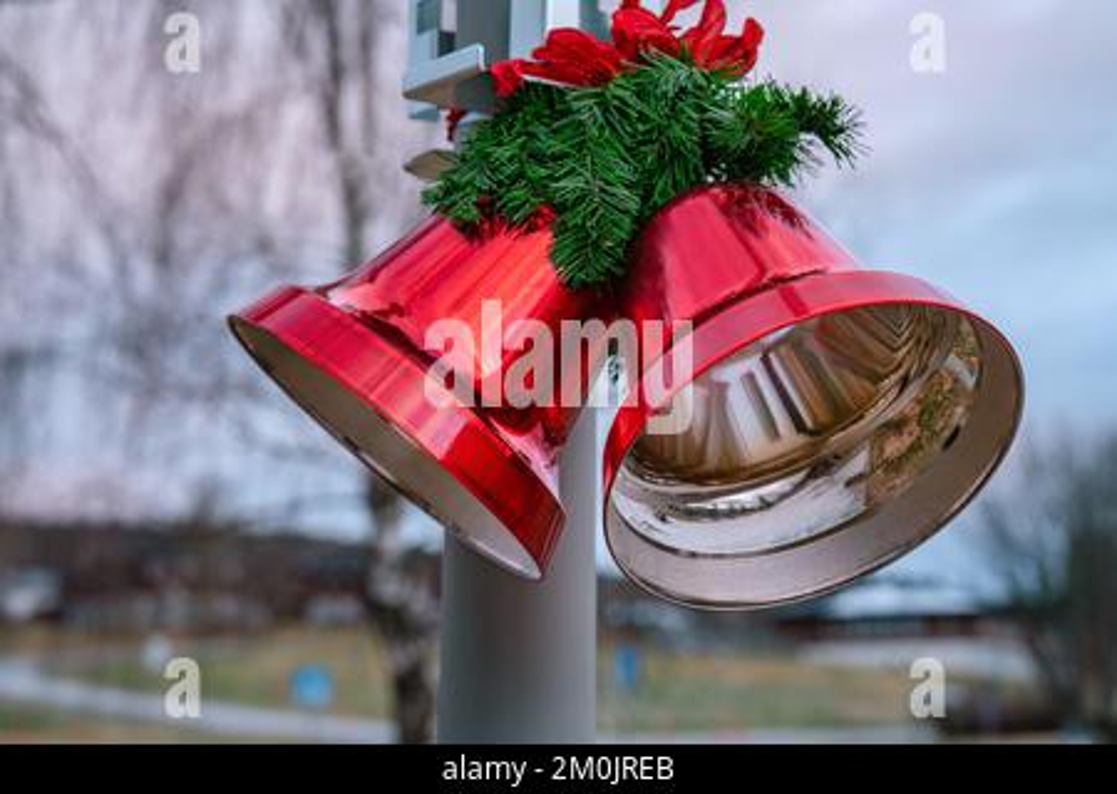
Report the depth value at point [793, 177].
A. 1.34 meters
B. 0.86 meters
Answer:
A
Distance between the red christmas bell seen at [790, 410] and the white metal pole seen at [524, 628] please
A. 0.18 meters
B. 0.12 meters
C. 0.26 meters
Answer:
C
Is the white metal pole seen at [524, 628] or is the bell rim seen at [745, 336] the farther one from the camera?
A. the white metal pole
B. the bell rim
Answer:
A
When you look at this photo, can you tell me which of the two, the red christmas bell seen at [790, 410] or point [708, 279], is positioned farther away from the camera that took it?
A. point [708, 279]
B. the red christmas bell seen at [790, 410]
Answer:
B
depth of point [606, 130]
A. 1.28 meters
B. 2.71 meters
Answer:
A
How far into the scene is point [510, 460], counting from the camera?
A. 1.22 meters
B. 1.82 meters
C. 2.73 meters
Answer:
A
